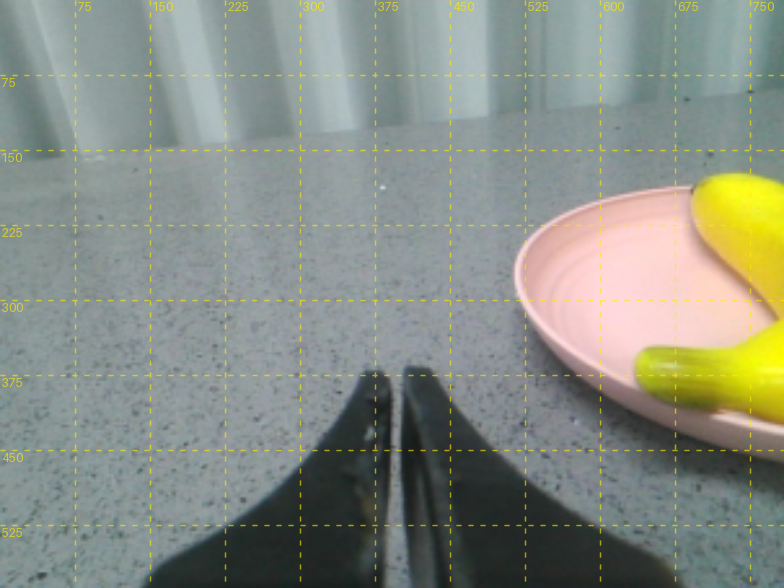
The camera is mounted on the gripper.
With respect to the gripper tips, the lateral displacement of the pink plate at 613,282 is 11.1 centimetres to the right.
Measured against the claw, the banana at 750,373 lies right.
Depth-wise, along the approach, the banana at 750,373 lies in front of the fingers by 5.2 centimetres.
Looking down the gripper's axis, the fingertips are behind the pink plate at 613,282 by 17.7 centimetres.
